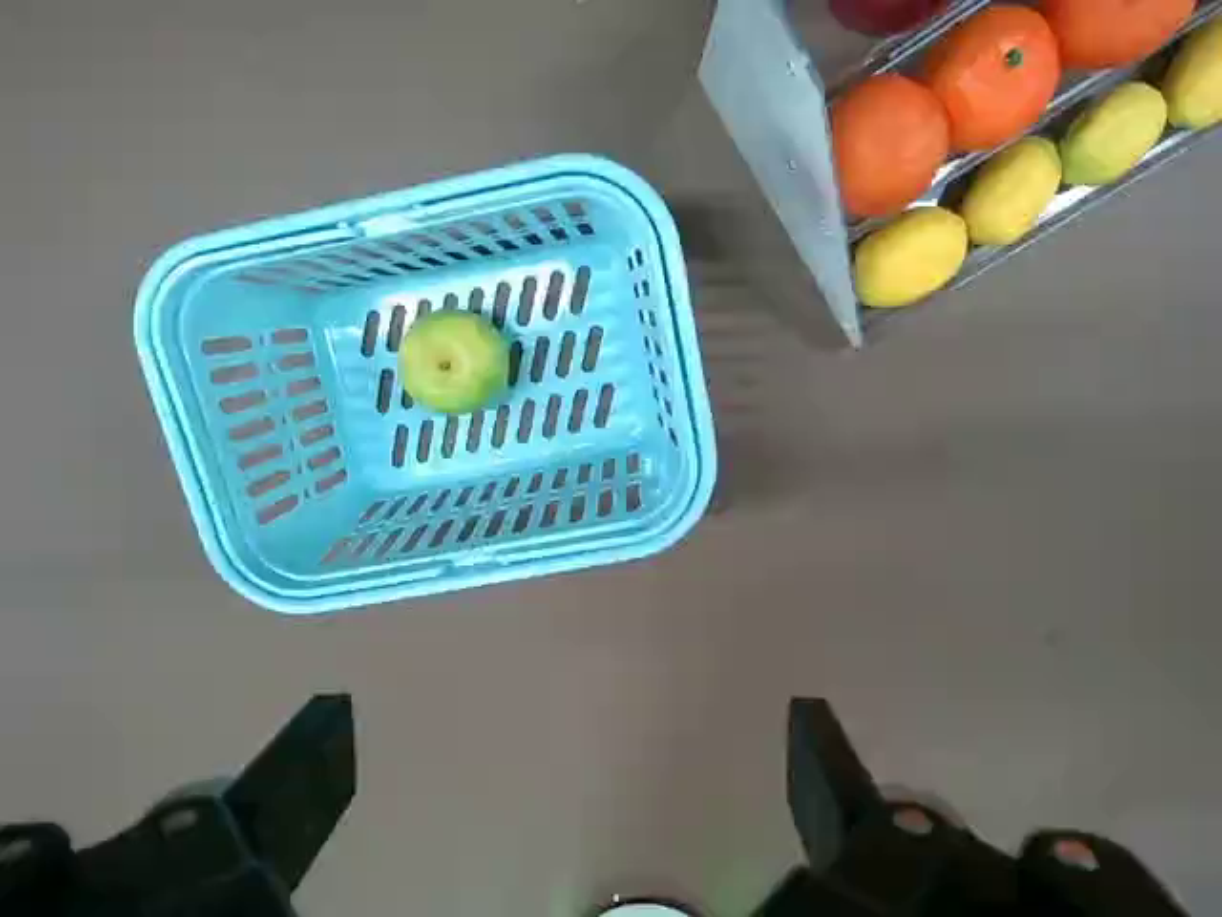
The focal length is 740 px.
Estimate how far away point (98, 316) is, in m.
0.610
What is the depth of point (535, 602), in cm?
65.1
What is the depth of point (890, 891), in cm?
8.0
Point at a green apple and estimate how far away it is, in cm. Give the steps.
Location: (455, 362)
Endpoints: (398, 362), (508, 362)
Size in pixels = 508 - 398 = 110 px
Actual size ≈ 8.2 cm
Distance from the camera = focal length × actual size / size in pixels = 740 × 8.2 / 110 = 55.2 cm
